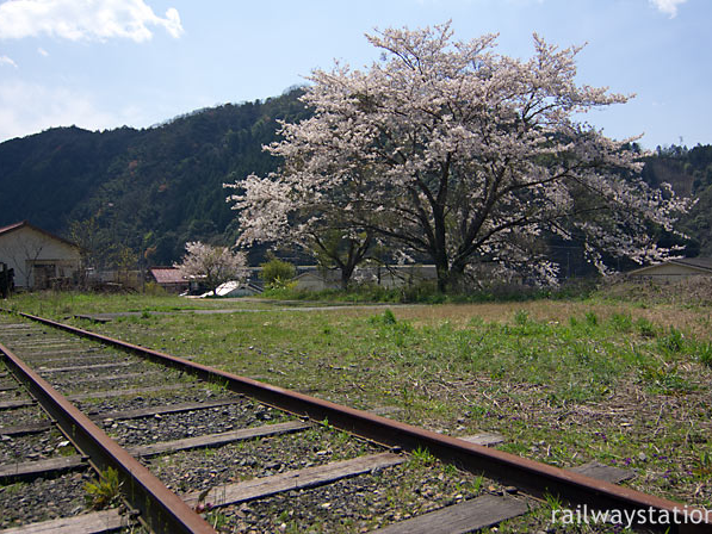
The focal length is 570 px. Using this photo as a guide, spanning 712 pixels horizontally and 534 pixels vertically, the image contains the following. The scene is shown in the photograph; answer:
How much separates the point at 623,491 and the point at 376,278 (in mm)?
32198

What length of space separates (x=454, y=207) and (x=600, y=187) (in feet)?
18.9

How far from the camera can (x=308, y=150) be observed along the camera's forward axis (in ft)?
77.3

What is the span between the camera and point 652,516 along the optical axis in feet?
7.29

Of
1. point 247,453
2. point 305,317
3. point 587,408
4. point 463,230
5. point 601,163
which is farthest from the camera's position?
point 463,230

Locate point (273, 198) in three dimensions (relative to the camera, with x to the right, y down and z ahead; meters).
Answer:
(-3.44, -2.87, 23.72)

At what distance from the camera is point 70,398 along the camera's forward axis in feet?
15.7

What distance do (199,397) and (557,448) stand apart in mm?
2974

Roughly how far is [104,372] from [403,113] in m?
17.8

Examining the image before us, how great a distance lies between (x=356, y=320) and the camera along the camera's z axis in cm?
1134

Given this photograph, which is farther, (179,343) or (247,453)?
(179,343)

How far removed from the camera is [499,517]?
2.41 metres

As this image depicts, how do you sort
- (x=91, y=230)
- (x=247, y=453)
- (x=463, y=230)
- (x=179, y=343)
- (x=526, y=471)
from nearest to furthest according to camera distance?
(x=526, y=471) < (x=247, y=453) < (x=179, y=343) < (x=463, y=230) < (x=91, y=230)

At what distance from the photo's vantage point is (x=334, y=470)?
3.04 metres

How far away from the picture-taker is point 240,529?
7.83ft

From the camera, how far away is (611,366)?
5.29 meters

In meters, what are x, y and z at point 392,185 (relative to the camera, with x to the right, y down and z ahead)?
(1.54, -3.41, 23.65)

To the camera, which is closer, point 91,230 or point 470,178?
point 470,178

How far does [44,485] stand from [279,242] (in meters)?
25.9

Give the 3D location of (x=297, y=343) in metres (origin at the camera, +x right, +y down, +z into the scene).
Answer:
(-0.85, 1.11, 8.21)

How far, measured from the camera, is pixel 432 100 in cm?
2115

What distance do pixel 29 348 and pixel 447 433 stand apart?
675 centimetres

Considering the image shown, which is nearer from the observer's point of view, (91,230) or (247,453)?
(247,453)
